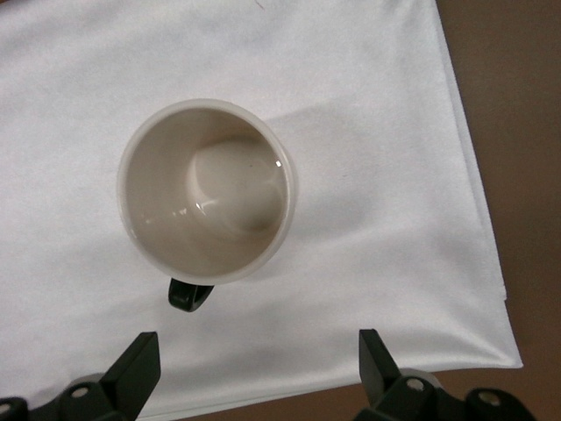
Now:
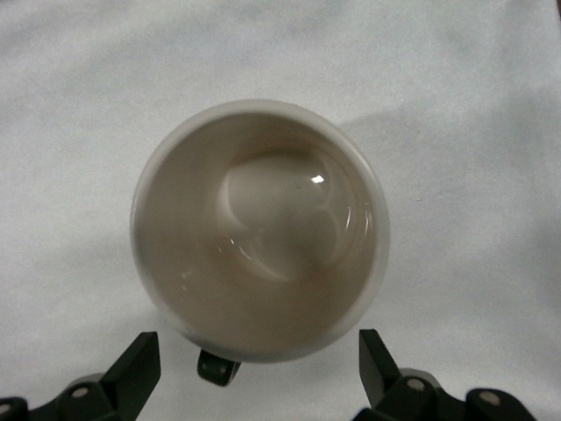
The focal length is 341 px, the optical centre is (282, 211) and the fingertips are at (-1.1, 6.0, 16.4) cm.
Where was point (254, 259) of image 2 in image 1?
[217, 223]
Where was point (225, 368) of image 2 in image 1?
[188, 297]
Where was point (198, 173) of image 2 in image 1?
[168, 155]
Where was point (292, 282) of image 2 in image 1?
[247, 241]
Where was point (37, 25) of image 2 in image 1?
[35, 33]
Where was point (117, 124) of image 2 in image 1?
[104, 116]
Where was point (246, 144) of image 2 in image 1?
[207, 131]
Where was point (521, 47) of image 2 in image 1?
[413, 57]
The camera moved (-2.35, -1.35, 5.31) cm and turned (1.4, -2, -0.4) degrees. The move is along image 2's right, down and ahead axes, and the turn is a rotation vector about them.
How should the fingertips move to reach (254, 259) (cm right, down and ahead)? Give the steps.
Match in image 1: (217, 223)
Lens distortion: small
Corrected for the turn = (217, 223) rotated by (-1.4, 2, 0.4) degrees = (229, 231)
Disparity in y = 231 - 259 = -28 px
Pixels from centre = 231 - 211 = 20 px
Depth = (focal length * move down - pixels from centre * move ahead) / disparity = (341 * (-1.35) - 20 * 5.31) / (-28) = (-460.35 - 106.2) / (-28) = -566.55 / (-28) = 20.2 cm
Right of the camera = (x - centre x) * depth / focal length = (254 - 282) * 20.2 / 341 = -1.7 cm
Down from the camera = (y - centre y) * depth / focal length = (259 - 211) * 20.2 / 341 = 2.8 cm
From the fingertips = (right, down, depth) - fingertips = (-1.7, 2.8, 20.2) - (-1.1, 6.0, 16.4) = (-0.6, -3.2, 3.8) cm
Would closing now pinch that exact spot? no
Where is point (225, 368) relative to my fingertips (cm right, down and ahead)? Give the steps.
Match in image 1: (188, 297)
Lens distortion: small
Corrected for the turn = (188, 297) rotated by (-1.4, 2, 0.4) degrees = (200, 304)
Disparity in y = 304 - 368 = -64 px
Pixels from centre = 304 - 211 = 93 px
Depth = (focal length * move down - pixels from centre * move ahead) / disparity = (341 * (-1.35) - 93 * 5.31) / (-64) = (-460.35 - 493.83) / (-64) = -954.18 / (-64) = 14.9 cm
Right of the camera = (x - centre x) * depth / focal length = (225 - 282) * 14.9 / 341 = -2.5 cm
Down from the camera = (y - centre y) * depth / focal length = (368 - 211) * 14.9 / 341 = 6.9 cm
From the fingertips = (right, down, depth) - fingertips = (-2.5, 6.9, 14.9) - (-1.1, 6.0, 16.4) = (-1.4, 0.9, -1.5) cm
Would closing now pinch that exact spot? yes
